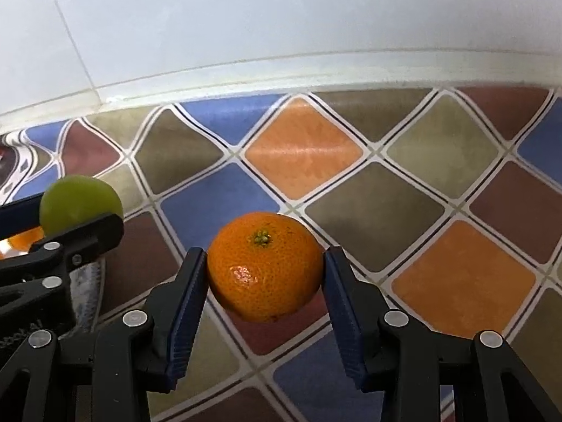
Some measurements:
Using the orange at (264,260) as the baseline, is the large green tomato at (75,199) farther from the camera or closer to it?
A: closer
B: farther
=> B
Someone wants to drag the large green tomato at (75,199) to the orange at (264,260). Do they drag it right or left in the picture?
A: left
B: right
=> B
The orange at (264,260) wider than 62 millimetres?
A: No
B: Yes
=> A
